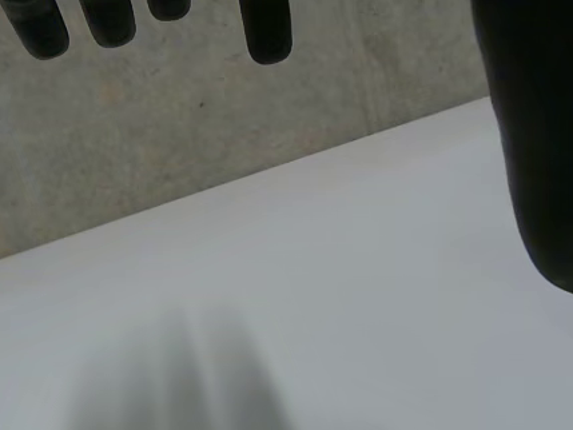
What depth does the camera see pixel (210, 202) at? Roughly is fine. 58cm
I'm trying to tell which is farther from the camera, pixel (197, 140) or pixel (28, 317). pixel (197, 140)
Please compute the straight-line distance between pixel (99, 198) and pixel (210, 202). Roughly is fine. 14cm
How much distance separates the camera from pixel (293, 48)? Roughly is fine. 63cm
the depth at pixel (99, 198)? Roughly is fine. 61cm
Depth estimate for pixel (241, 126), please. Roughly is fine. 63cm
Pixel (28, 317) to pixel (241, 126), how far? Roughly is fine. 33cm
